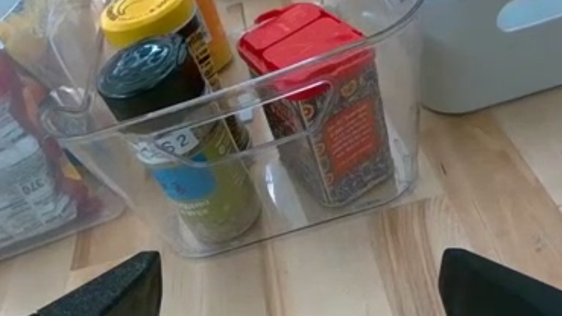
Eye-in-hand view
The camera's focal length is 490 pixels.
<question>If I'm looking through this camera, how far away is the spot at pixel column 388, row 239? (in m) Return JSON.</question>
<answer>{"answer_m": 0.241}</answer>
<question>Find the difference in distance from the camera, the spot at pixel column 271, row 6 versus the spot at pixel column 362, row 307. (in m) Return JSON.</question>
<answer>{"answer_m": 0.202}</answer>
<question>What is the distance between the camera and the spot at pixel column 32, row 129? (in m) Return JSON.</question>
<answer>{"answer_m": 0.253}</answer>
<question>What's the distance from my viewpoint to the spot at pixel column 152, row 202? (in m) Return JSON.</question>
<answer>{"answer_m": 0.231}</answer>
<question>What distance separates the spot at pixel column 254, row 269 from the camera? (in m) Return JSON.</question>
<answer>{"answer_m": 0.250}</answer>
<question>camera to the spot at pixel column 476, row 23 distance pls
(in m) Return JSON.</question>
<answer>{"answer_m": 0.237}</answer>
